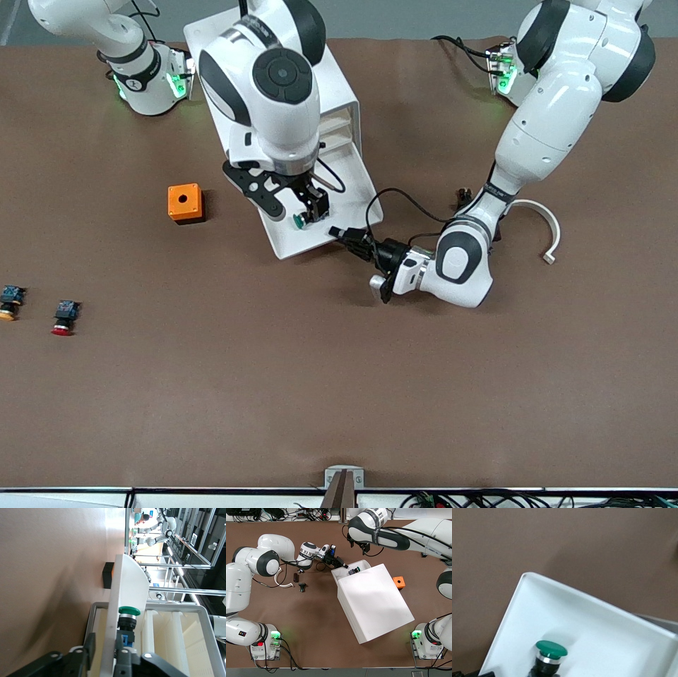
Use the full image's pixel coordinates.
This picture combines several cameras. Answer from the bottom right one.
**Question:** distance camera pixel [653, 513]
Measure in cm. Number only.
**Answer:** 42.9

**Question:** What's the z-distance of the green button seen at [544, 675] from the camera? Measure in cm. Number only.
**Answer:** 31.4

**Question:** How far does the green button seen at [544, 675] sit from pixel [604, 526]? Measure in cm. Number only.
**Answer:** 23.5

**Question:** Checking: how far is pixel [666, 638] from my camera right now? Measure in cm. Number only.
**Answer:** 34.5

